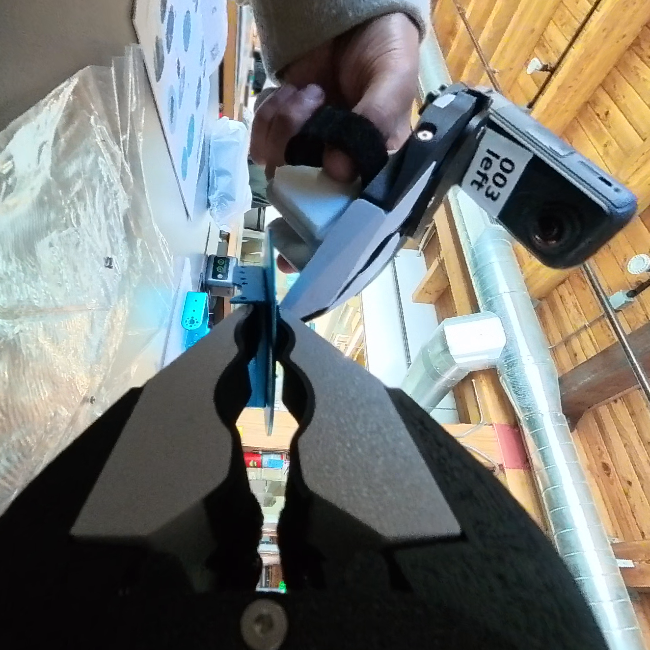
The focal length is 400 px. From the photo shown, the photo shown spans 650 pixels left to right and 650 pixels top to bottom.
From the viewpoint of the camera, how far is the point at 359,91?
0.226m

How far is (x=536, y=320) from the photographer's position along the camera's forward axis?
10.598 feet

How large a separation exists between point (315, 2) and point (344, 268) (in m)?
0.152

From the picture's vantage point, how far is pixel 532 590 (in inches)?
2.31

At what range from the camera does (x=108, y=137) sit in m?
0.214

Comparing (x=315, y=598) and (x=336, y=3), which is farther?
(x=336, y=3)

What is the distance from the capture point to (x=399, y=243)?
24.0cm

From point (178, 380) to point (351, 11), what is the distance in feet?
0.716

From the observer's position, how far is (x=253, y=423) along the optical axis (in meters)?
2.682

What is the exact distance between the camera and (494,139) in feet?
0.761

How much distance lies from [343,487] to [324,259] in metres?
0.110

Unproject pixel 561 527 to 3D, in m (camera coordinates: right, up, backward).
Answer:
(1.357, -1.205, -2.471)

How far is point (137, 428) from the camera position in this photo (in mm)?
78

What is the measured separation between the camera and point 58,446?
17.3 cm

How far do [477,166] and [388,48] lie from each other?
79 millimetres

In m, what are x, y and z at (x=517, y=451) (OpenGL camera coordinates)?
(1.364, -0.946, -3.058)

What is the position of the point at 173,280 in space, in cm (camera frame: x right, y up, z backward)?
(-17.7, 5.0, -43.7)

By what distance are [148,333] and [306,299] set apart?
0.223 meters

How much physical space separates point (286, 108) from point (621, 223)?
0.560 feet
